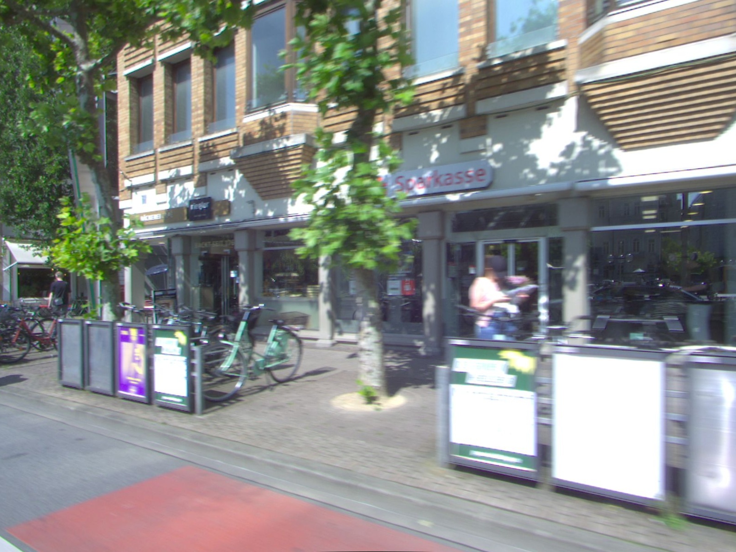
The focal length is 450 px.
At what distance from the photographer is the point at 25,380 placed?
23.6ft

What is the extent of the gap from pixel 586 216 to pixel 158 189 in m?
11.2

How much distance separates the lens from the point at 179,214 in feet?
40.7

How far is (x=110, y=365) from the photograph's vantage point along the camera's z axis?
235 inches

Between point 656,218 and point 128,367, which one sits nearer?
point 128,367

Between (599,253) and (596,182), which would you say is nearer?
(596,182)

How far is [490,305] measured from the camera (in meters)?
4.82

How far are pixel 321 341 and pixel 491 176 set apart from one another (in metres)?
4.77

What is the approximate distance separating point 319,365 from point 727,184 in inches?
258

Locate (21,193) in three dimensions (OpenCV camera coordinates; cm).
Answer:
(-1324, -302, 1750)

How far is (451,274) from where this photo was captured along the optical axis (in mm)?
9056

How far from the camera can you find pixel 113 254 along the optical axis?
857 cm

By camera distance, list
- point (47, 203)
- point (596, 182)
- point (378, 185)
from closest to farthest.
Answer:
point (378, 185) < point (596, 182) < point (47, 203)

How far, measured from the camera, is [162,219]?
42.0 ft

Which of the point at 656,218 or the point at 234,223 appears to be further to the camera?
the point at 656,218

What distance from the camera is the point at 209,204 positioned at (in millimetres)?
11794

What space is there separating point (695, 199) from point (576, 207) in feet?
14.6

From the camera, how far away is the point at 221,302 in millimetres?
15622

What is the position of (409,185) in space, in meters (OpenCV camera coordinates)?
(0.78, -1.64, 8.54)

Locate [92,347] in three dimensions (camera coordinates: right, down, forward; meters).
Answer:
(-3.79, 0.94, 6.24)

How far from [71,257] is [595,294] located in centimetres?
956

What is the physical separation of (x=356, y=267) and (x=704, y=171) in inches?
193

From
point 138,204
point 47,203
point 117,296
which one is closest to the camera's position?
point 117,296
